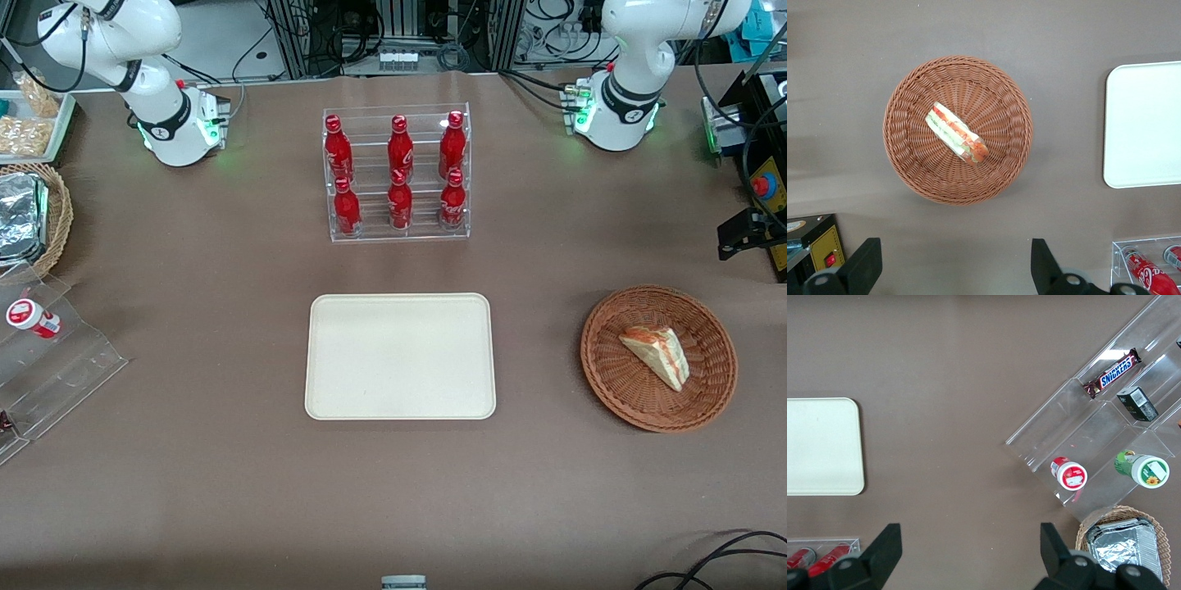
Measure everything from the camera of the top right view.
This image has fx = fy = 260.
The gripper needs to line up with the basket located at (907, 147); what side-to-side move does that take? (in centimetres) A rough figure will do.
Taken left-right from the claw, the basket located at (907, 147) is located 13 cm left.
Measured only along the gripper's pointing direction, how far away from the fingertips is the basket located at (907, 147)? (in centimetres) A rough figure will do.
Along the tool axis, the basket located at (907, 147) sits beyond the tool tip by 39 cm.
